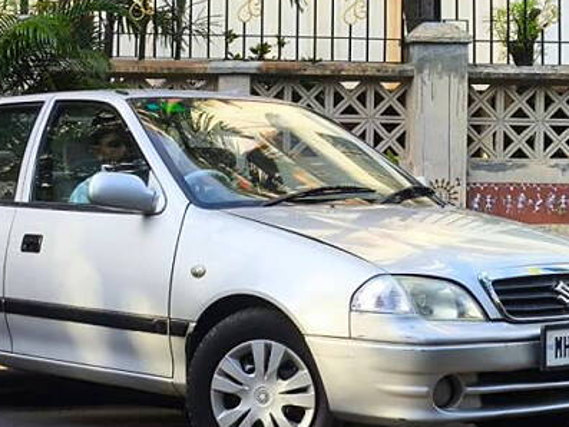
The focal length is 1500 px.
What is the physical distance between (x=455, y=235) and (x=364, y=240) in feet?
1.36

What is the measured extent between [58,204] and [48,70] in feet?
13.6

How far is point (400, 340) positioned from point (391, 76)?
730 cm

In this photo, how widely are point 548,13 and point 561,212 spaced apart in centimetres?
197

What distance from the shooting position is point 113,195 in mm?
6365

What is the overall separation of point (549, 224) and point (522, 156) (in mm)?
633

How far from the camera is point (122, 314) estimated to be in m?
6.43

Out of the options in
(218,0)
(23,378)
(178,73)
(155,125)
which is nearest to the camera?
(155,125)

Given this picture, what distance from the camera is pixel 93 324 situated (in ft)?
21.5

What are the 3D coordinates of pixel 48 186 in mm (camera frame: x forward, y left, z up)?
(7079, 1119, 125)

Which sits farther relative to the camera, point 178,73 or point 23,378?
point 178,73

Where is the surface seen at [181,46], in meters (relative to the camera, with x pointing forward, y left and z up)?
(12.85, 0.89, 1.43)

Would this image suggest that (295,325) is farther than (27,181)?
No

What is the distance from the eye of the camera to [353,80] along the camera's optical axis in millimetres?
12598

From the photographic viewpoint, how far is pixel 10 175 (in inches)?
287

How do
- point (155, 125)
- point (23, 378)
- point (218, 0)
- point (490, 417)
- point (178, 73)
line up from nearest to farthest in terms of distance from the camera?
1. point (490, 417)
2. point (155, 125)
3. point (23, 378)
4. point (178, 73)
5. point (218, 0)

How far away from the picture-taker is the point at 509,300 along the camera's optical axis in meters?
5.67

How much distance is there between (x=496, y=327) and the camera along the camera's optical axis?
5568 mm

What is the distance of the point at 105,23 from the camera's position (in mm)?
12084

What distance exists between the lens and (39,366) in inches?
272

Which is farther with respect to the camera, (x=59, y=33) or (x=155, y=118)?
(x=59, y=33)

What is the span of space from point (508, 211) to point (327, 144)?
5.87 metres

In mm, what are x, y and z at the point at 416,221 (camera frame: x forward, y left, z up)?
(6334, -555, -33)
